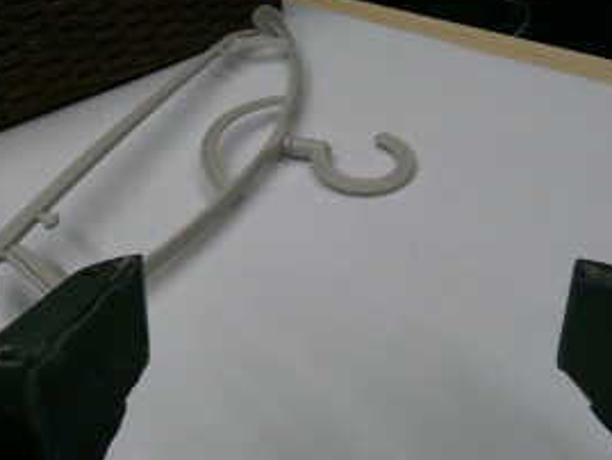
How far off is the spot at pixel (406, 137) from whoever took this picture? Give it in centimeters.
About 32.7 cm from the camera.
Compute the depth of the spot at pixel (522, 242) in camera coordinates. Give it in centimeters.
About 24.8 cm from the camera.
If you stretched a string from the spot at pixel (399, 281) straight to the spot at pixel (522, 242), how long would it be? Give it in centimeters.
That's roughly 6.8 cm.
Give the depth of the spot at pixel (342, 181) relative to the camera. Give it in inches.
Approximately 11.4 in.
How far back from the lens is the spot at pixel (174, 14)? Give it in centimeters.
42.5 cm.
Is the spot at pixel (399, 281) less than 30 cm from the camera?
yep
